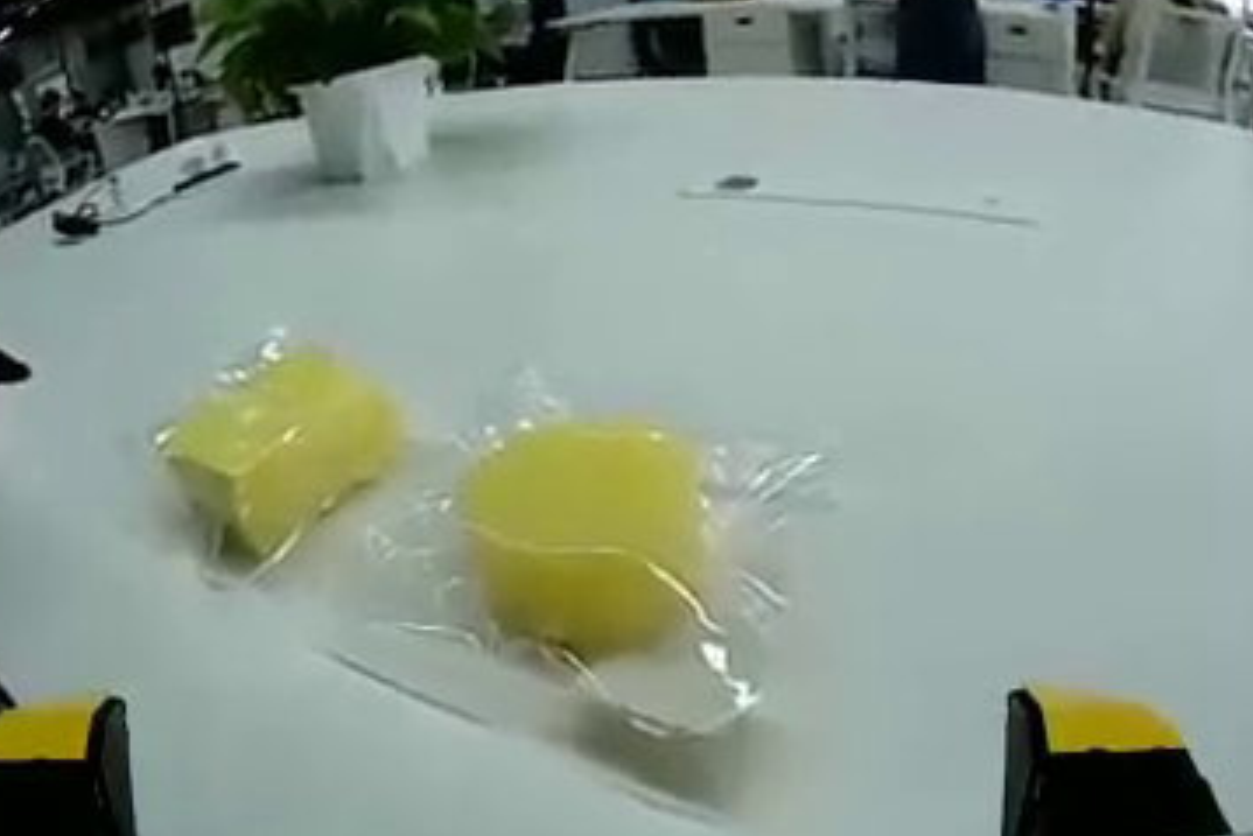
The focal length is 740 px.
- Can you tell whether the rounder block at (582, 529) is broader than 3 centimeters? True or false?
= True.
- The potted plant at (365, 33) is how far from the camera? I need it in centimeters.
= 71.4
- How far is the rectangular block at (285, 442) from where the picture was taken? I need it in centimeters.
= 28.9
